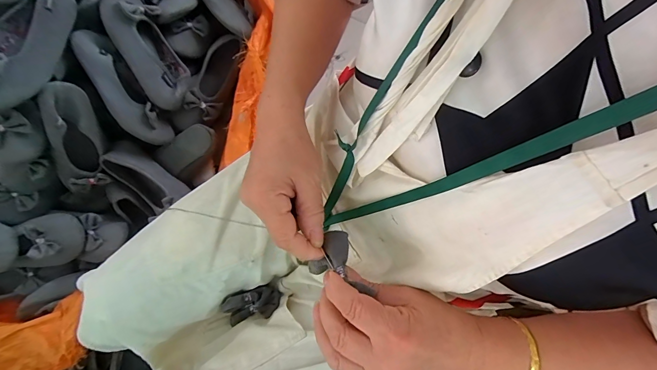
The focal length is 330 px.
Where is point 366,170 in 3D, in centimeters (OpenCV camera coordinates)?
(3.2, -1.2, 27.1)

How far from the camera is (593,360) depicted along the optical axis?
0.25 m

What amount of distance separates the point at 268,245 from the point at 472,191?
0.27 metres

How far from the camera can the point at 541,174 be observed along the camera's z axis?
6.56 inches

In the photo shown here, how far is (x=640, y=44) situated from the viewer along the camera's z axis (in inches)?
5.08

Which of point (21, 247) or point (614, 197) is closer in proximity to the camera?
point (614, 197)

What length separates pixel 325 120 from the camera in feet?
1.26

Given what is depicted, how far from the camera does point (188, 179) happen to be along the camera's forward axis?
2.353 feet

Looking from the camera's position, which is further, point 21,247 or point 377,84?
point 21,247

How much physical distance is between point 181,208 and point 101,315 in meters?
0.15

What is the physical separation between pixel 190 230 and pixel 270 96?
0.20m

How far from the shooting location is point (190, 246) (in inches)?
15.25

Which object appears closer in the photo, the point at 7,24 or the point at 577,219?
the point at 577,219

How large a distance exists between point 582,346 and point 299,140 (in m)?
0.28

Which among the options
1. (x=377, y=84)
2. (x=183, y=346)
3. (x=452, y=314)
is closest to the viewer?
(x=377, y=84)

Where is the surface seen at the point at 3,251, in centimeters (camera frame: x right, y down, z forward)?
(-61.5, 12.6, 62.0)

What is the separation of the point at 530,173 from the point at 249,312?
0.41 meters

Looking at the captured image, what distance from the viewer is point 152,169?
65.6 centimetres

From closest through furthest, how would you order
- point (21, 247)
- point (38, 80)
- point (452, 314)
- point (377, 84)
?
point (377, 84), point (452, 314), point (38, 80), point (21, 247)

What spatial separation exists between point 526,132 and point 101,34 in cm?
76.3

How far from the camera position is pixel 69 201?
69.7 centimetres

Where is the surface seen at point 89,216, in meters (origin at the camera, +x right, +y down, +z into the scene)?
(-0.487, 0.064, 0.667)

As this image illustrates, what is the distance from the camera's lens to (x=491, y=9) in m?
0.16
